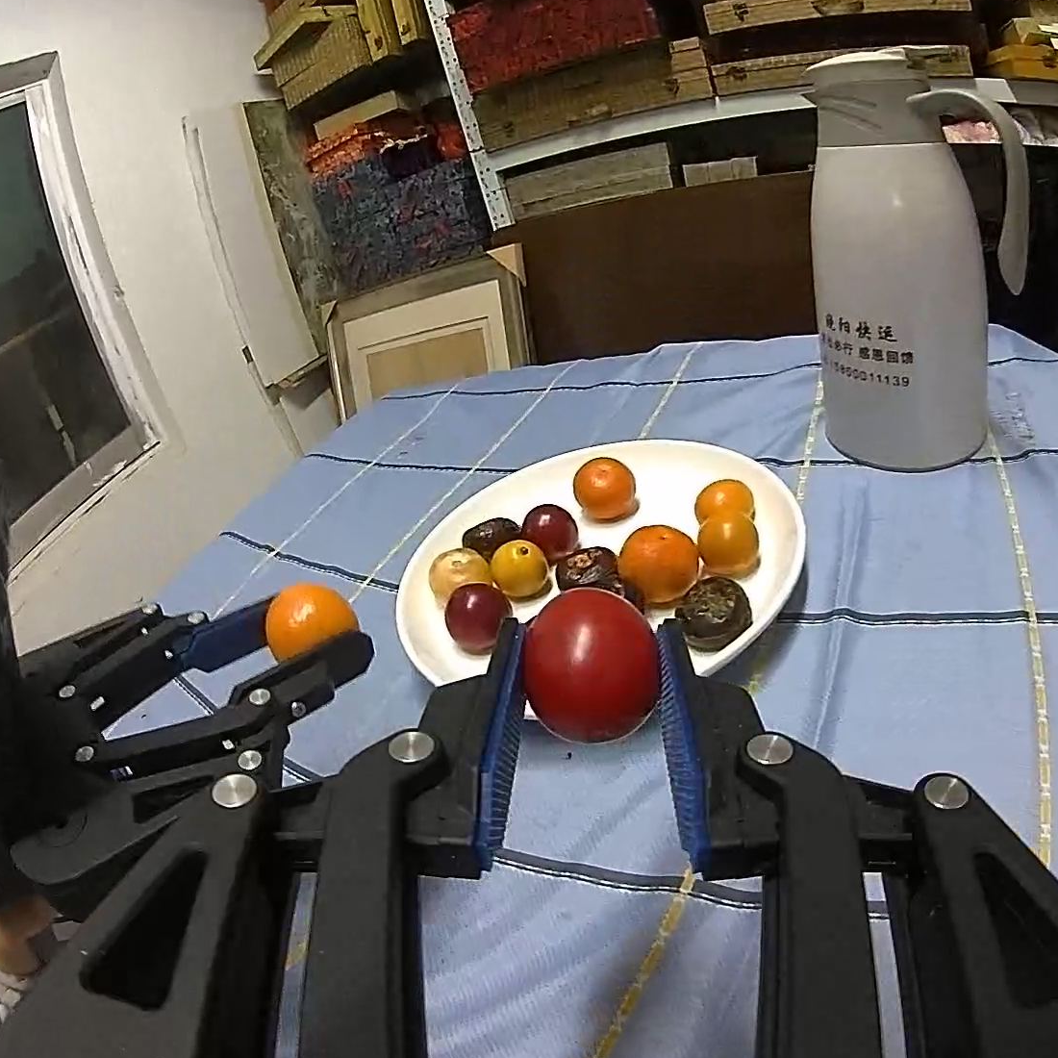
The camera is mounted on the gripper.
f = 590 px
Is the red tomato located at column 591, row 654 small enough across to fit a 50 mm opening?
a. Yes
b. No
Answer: a
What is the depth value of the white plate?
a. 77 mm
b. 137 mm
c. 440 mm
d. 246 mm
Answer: c
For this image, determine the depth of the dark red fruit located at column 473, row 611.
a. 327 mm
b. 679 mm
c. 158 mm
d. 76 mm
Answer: a
